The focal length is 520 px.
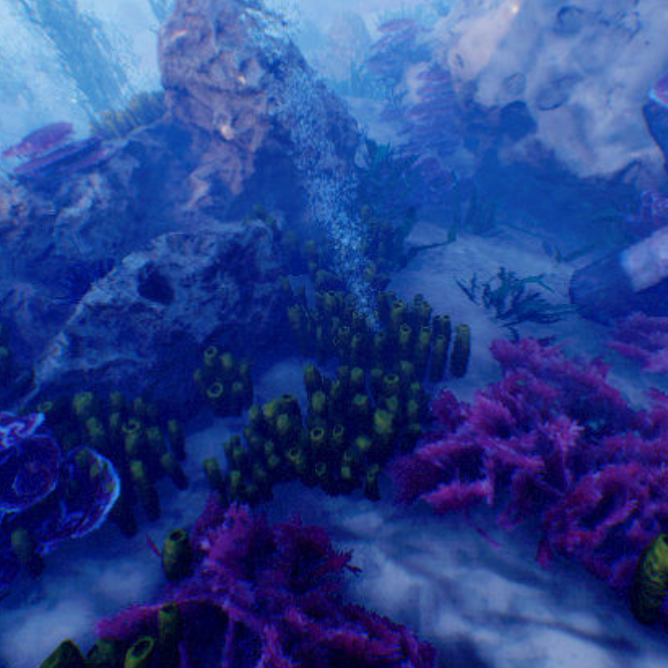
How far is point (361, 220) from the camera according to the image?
7.99 meters

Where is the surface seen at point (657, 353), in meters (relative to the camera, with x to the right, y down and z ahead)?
(3.83, 0.20, 6.15)

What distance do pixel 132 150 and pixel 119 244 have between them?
6.42 ft

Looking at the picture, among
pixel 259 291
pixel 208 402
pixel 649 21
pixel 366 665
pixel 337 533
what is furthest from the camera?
pixel 649 21

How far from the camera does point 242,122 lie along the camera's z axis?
7747 mm

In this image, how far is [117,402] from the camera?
467 centimetres

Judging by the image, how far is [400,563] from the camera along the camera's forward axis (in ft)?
12.6

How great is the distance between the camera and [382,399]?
16.0ft

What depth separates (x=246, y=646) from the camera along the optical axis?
3137mm

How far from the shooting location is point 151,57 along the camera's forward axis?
98.0 feet

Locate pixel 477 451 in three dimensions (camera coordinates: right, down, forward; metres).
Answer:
(1.14, 0.90, 4.22)

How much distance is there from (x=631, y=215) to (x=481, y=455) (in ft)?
15.7

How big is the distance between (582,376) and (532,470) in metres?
1.64

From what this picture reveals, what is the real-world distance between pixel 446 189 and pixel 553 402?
556cm

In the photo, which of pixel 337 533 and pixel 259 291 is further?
pixel 259 291

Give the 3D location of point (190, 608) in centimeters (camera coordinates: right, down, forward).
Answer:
(-88, 167, 342)

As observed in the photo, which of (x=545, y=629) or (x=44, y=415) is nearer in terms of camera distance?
(x=545, y=629)

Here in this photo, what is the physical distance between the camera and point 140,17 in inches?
1177

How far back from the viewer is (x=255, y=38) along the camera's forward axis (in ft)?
24.0

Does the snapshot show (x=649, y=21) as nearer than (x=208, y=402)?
No

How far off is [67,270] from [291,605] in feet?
17.7

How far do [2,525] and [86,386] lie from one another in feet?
4.32

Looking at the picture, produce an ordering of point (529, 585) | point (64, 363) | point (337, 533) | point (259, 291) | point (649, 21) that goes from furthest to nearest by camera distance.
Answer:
1. point (649, 21)
2. point (259, 291)
3. point (64, 363)
4. point (337, 533)
5. point (529, 585)
